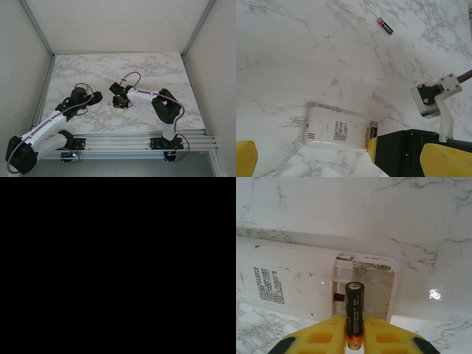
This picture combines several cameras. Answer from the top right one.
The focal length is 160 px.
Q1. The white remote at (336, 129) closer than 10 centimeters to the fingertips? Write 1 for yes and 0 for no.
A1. 0

